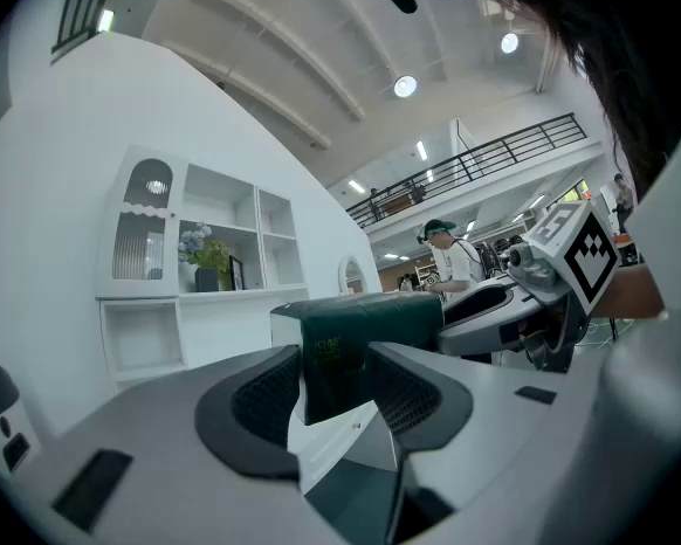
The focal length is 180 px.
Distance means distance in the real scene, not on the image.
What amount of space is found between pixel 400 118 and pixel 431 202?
9.904 ft

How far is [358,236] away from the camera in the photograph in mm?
2716

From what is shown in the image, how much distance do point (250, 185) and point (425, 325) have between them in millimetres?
1132

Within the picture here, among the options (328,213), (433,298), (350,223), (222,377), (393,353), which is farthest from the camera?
(350,223)

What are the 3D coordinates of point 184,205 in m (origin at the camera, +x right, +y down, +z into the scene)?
(-0.879, -0.369, 0.744)

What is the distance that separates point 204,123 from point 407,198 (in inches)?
191.50

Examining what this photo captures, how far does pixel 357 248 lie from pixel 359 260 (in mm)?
192

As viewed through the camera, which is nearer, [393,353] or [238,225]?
[393,353]

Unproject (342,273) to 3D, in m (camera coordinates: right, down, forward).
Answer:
(0.020, 0.007, 1.905)

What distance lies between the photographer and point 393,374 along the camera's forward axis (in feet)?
0.26

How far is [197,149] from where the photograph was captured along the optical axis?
2.690 ft

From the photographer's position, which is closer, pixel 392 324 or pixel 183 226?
pixel 392 324

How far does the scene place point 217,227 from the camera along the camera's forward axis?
703mm

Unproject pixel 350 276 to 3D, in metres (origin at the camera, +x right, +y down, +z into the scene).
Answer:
(0.123, 0.051, 2.170)

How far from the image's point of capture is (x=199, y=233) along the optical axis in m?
0.55

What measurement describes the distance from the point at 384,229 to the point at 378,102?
390.3cm

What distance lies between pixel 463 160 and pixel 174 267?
6.04 meters

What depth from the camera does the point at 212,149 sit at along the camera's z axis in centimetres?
92.5

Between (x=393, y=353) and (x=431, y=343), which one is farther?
(x=431, y=343)

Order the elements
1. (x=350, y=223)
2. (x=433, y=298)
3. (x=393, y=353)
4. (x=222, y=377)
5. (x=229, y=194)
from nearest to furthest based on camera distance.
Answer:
(x=222, y=377)
(x=393, y=353)
(x=433, y=298)
(x=229, y=194)
(x=350, y=223)

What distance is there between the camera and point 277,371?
0.07 m

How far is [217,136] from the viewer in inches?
38.20

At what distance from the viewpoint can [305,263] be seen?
60.45 inches
